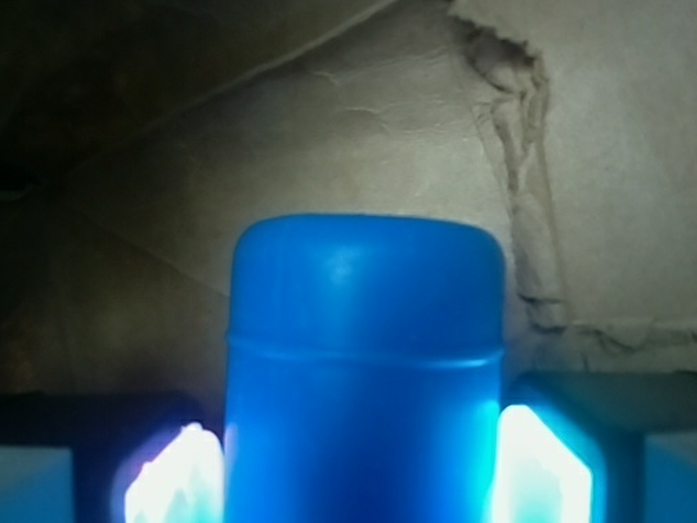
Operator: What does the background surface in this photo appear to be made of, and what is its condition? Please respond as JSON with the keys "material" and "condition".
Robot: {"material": "brown cardboard or paper", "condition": "creased and torn"}
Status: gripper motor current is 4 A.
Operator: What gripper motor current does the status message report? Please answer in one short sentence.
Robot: The reported gripper motor current is 4 A.
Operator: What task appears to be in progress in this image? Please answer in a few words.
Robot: Grasping or handling an object
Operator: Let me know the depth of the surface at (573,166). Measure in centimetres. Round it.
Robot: 7
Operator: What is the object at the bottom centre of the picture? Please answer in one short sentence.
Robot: It is a smooth blue plastic object that resembles a bottle or container with a rounded end.
